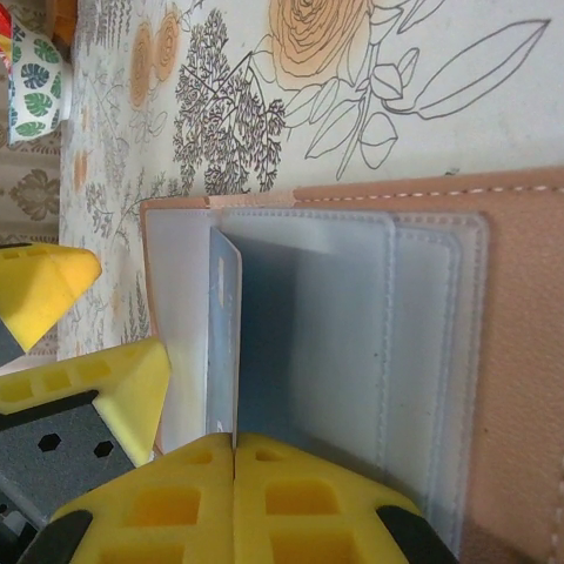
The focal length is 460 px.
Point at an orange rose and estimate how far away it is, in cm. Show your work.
Location: (142, 61)
Edge pixels: (138, 106), (144, 23)
Size in the image = √((144 - 138)² + (106 - 23)²) = 83 px
Physical size ≈ 3.8 cm
Depth = focal length × physical size / size in the image = 460 × 3.8 / 83 = 21.1 cm
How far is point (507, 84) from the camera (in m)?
0.060
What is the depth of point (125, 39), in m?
0.252
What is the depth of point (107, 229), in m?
0.295
